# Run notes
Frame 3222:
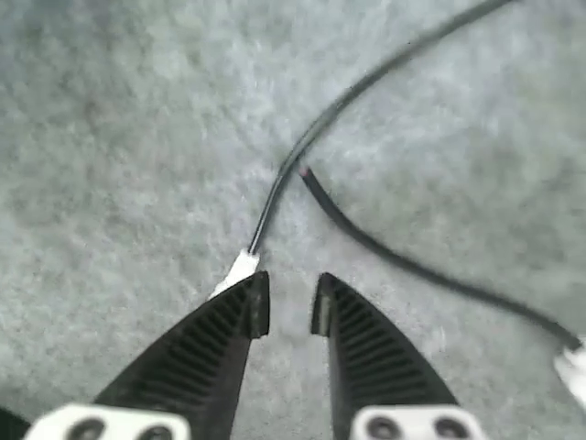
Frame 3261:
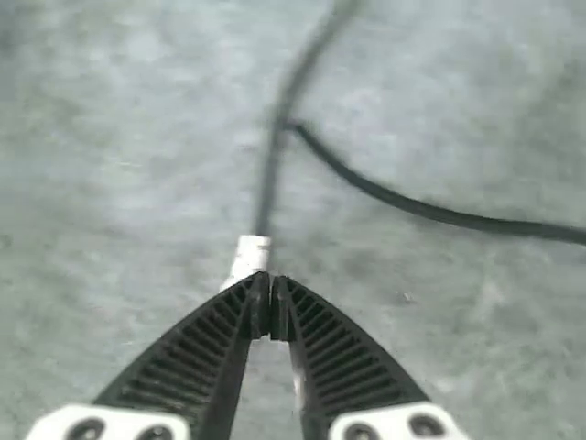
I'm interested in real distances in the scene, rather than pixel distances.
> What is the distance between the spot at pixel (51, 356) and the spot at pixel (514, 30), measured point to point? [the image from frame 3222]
Around 215 mm.
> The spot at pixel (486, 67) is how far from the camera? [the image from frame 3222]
Maybe 122 mm.
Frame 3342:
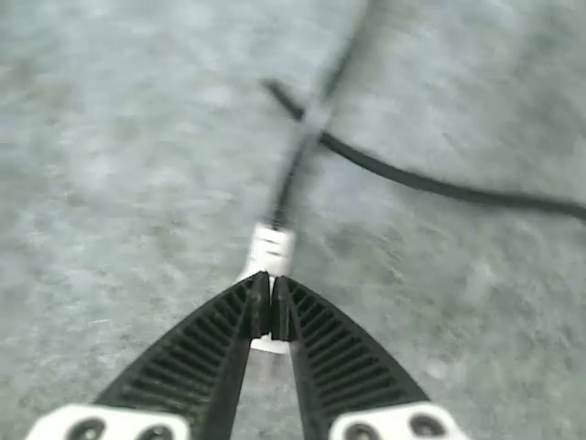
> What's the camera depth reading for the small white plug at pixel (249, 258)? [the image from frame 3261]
The small white plug at pixel (249, 258) sits about 140 mm away.
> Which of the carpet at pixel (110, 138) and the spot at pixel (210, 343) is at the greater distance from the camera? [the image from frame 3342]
My answer is the carpet at pixel (110, 138).
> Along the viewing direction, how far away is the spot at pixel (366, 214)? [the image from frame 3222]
Estimated at 146 mm.
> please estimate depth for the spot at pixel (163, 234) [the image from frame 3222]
Roughly 152 mm.
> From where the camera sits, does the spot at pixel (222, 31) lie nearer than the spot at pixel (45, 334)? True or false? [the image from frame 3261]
true
